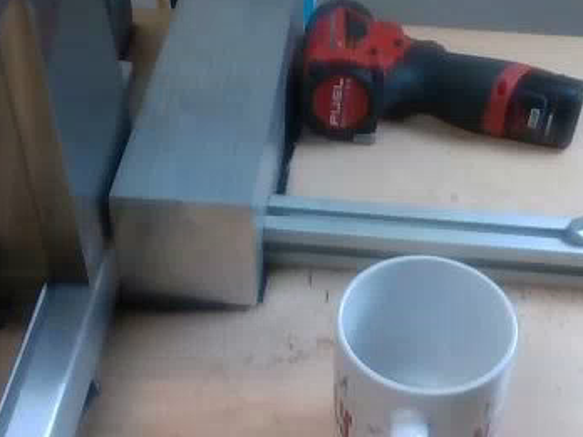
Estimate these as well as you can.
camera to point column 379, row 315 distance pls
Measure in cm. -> It's roughly 49.1 cm from the lens.
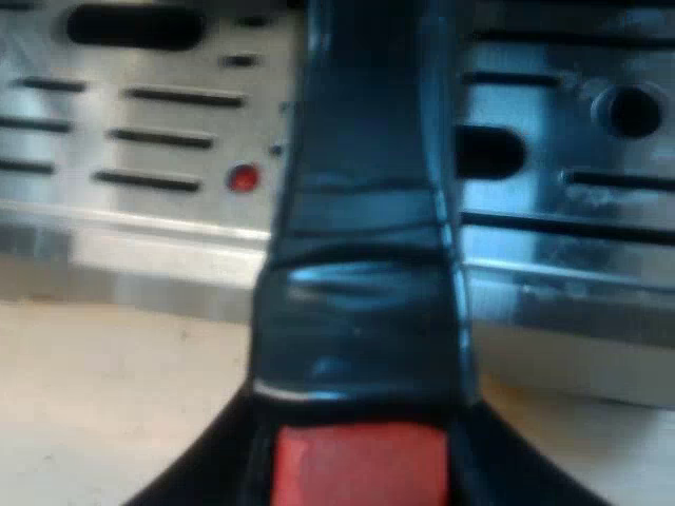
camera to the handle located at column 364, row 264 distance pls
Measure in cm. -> It's roughly 8.8 cm from the lens.
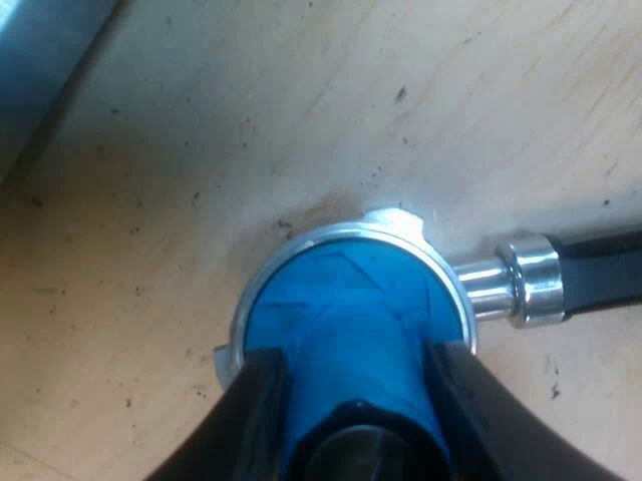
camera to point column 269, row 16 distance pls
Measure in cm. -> It's roughly 17.6 cm from the lens.
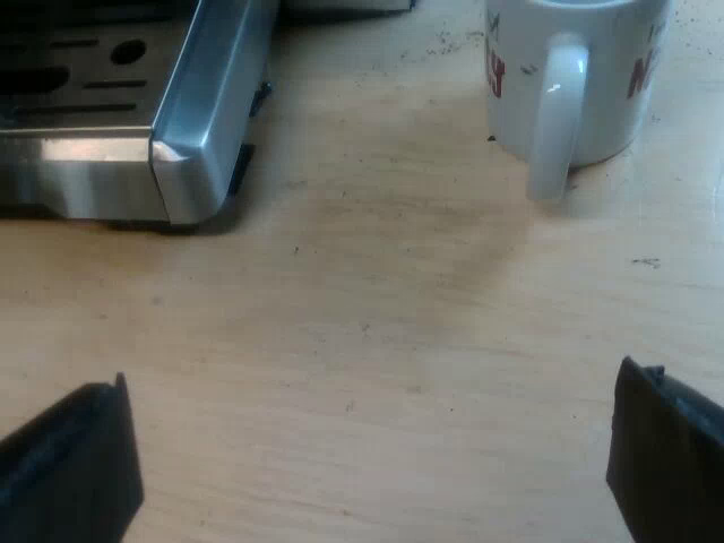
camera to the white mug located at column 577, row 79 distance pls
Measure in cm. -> It's roughly 27.0 cm from the lens.
